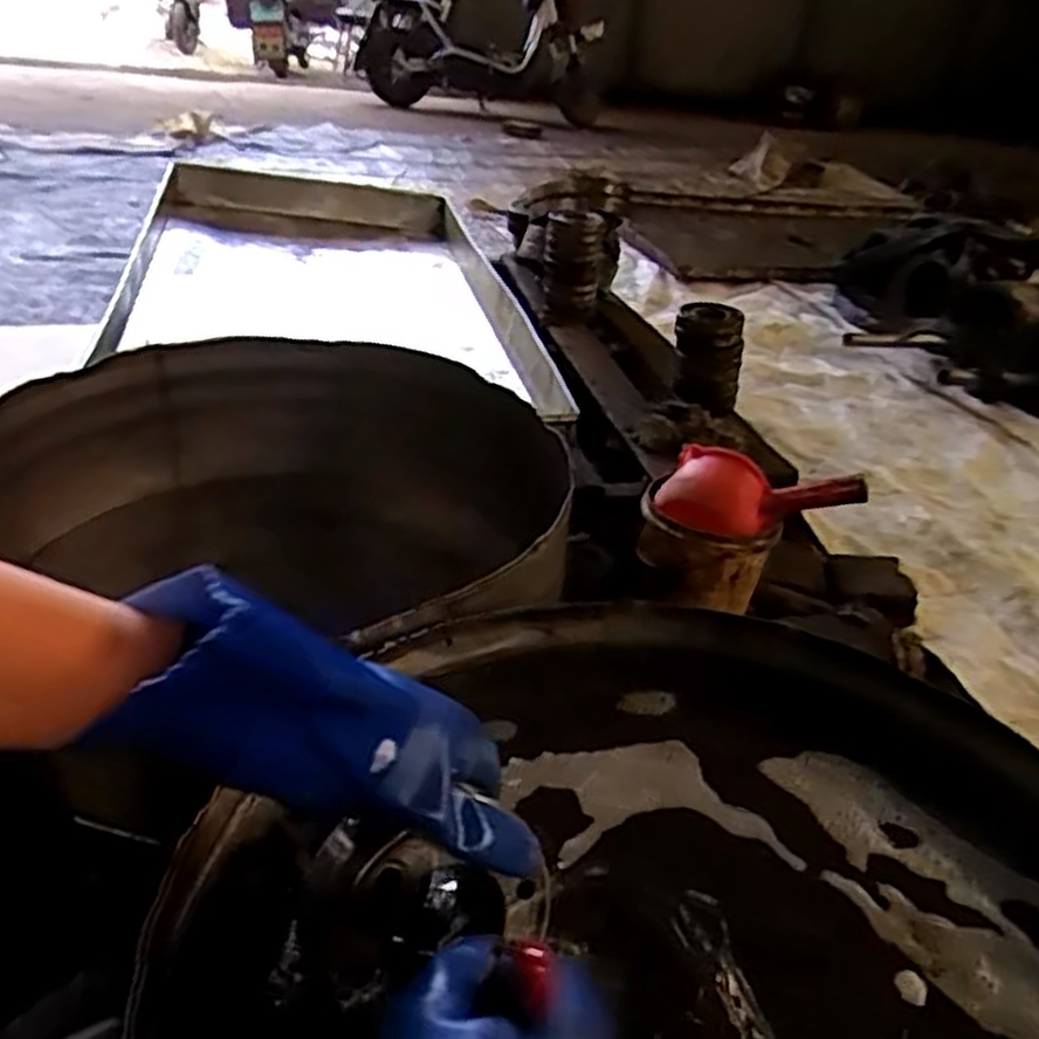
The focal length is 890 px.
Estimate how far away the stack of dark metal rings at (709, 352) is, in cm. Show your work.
Endpoints: (713, 302), (710, 414)
Physical size ≈ 20.2 cm
Size in pixels = sqrt((713 - 710)^2 + (414 - 302)^2) = 112 px
Depth = focal length * physical size / size in pixels = 890 * 20.2 / 112 = 160.5 cm
